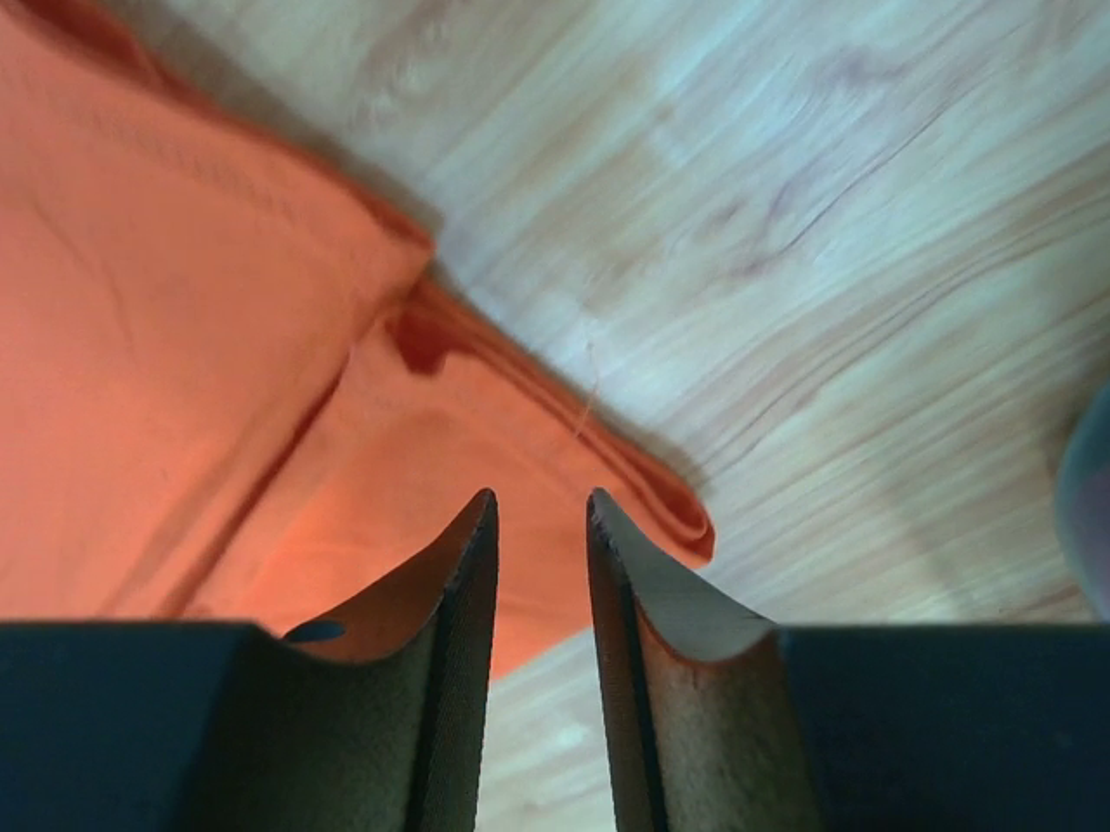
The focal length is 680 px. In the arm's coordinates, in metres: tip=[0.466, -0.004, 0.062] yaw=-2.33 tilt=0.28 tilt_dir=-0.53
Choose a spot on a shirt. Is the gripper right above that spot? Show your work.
Shirt: at (208, 345)
Spot straight below the gripper: (552, 412)
Offset right in the picture ≈ -0.092 m
Offset up in the picture ≈ 0.017 m
Picture right, in the arm's axes = (cos(yaw), sin(yaw)) = (cos(-2.33), sin(-2.33)) = (-0.688, -0.725)
Picture up, in the arm's axes = (-sin(yaw), cos(yaw)) = (0.725, -0.688)
Move = offset right × picture right + offset up × picture up = -0.092 × (-0.688, -0.725) + 0.017 × (0.725, -0.688) = (0.076, 0.055) m
New position = tip + move = (0.466, -0.004) + (0.076, 0.055) = (0.542, 0.051) m
Length of the move = √(0.076² + 0.055²) = 0.094 m
Lined up (within 0.02 m)? 0.094 ≥ 0.02, so no
